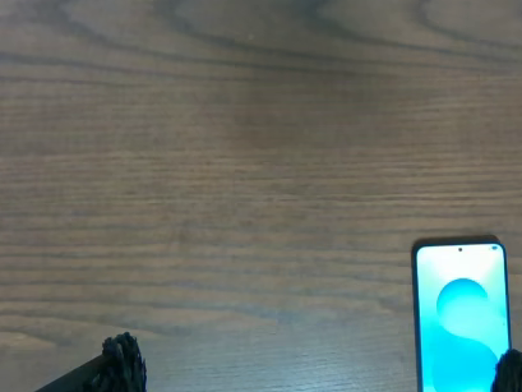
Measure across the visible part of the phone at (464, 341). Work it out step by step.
Physical span ~ 7.5 cm
Edge pixels: (416, 344), (509, 340)
Apparent span = sqrt((509 - 416)**2 + (344 - 340)**2) = 93 px
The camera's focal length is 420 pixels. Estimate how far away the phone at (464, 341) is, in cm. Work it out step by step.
Depth = focal length * physical span / apparent span = 420 * 7.5 / 93 = 33.9 cm
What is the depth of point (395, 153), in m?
0.34
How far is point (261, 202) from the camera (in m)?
0.32
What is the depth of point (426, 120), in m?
0.34
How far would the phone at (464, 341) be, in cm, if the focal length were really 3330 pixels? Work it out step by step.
Depth = focal length * physical span / apparent span = 3330 * 7.5 / 93 = 268.5 cm
